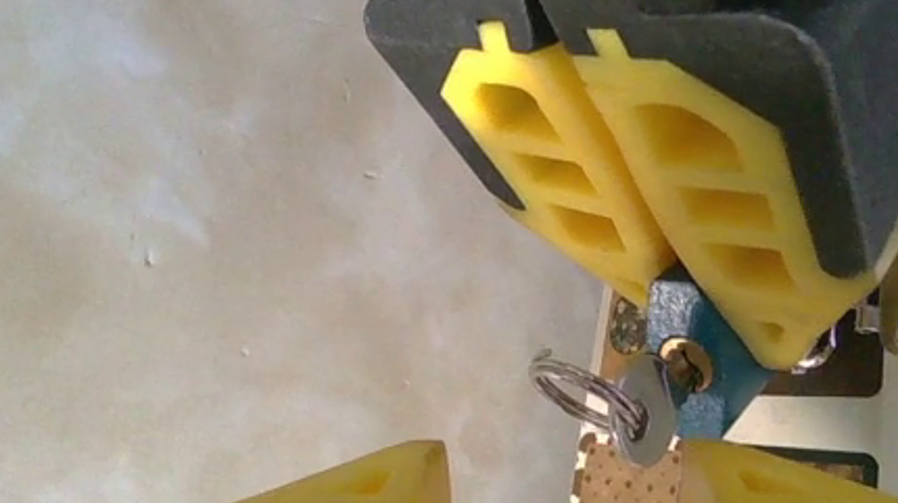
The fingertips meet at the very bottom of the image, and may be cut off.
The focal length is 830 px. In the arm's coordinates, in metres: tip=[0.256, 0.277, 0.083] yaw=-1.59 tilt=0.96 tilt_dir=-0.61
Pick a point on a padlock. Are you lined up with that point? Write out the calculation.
Padlock: pixel (709, 347)
Going straight down, the gripper lands at: (309, 461)
Error right in the picture ≈ 0.023 m
Error up in the picture ≈ 0.016 m
Picture right, in the arm's axes = (cos(yaw), sin(yaw)) = (cos(-1.59), sin(-1.59)) = (-0.019, -1.000)
Picture up, in the arm's axes = (-sin(yaw), cos(yaw)) = (1.000, -0.019)
Move = error right * picture right + error up * picture up = 0.023 * (-0.019, -1.000) + 0.016 * (1.000, -0.019) = (0.016, -0.023) m
Goal = tip + move = (0.256, 0.277) + (0.016, -0.023) = (0.272, 0.254) m
Length of the move = sqrt(0.016^2 + (-0.023)^2) = 0.028 m
Lined up (within 0.02 m)? 0.028 >= 0.02, so no
